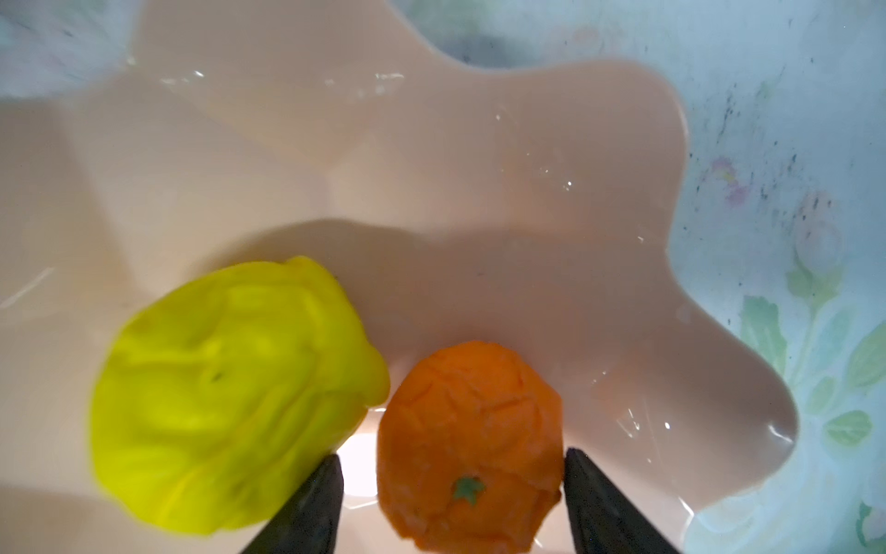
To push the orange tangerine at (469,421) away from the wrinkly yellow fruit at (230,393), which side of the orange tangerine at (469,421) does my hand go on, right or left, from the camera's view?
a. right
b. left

b

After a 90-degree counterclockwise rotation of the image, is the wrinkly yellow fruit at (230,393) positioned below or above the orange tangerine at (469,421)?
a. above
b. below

b

